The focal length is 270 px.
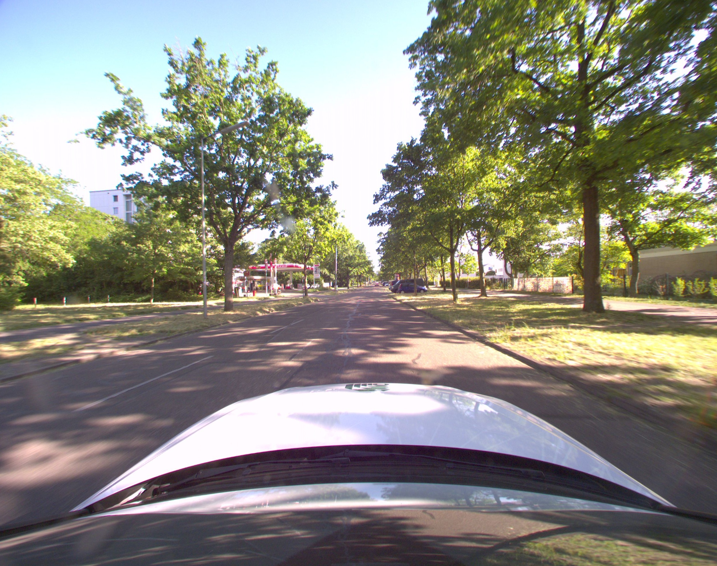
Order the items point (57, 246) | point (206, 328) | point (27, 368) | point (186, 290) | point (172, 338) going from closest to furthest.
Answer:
point (27, 368) < point (172, 338) < point (206, 328) < point (57, 246) < point (186, 290)

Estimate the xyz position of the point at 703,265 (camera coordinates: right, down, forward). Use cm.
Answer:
(2402, -110, 1894)

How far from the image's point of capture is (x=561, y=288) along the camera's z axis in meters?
23.5

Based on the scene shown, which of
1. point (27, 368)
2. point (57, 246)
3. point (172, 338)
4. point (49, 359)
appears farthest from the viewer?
point (57, 246)

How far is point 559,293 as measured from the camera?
77.7 feet

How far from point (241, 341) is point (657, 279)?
92.5ft

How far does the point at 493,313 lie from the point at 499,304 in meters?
4.85

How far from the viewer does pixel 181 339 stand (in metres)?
9.10

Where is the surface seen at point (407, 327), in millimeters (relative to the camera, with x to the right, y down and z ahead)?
(1514, 1538, 9158)

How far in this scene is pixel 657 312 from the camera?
10.4 metres

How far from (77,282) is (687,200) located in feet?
196

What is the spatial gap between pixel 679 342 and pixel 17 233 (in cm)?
3714

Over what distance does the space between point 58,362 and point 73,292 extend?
42221 mm

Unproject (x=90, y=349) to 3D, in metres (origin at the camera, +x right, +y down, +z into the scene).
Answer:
(-7.71, 1.91, 7.57)

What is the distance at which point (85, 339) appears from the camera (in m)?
8.96

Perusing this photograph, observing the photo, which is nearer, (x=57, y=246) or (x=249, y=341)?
(x=249, y=341)

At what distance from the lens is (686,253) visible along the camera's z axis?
19984 mm

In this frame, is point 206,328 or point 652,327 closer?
point 652,327

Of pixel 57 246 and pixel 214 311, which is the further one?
pixel 57 246

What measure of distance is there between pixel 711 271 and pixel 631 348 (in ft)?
67.2

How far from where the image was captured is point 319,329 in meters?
8.93

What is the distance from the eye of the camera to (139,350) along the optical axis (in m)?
7.67

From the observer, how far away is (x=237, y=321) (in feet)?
44.0
